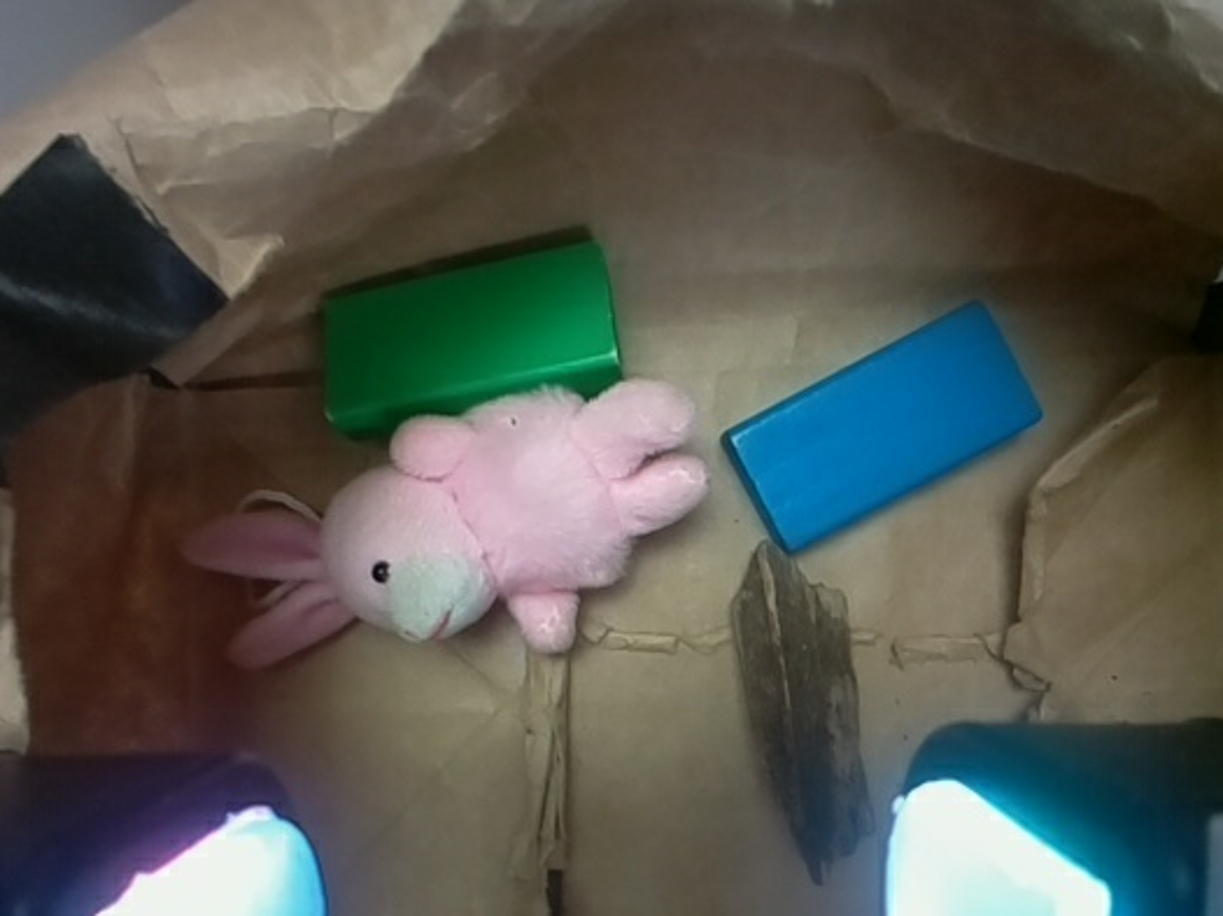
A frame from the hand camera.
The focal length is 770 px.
### If the pink plush rabbit is nudged a bit to the right in the camera view, does the horizontal gap between it and the blue block at (881,423) shrink?
a) no b) yes
b) yes

### If the photo is rotated 180 degrees, on which side of the pink plush rabbit does the blue block at (881,423) appear, right or left?
a) right b) left
b) left

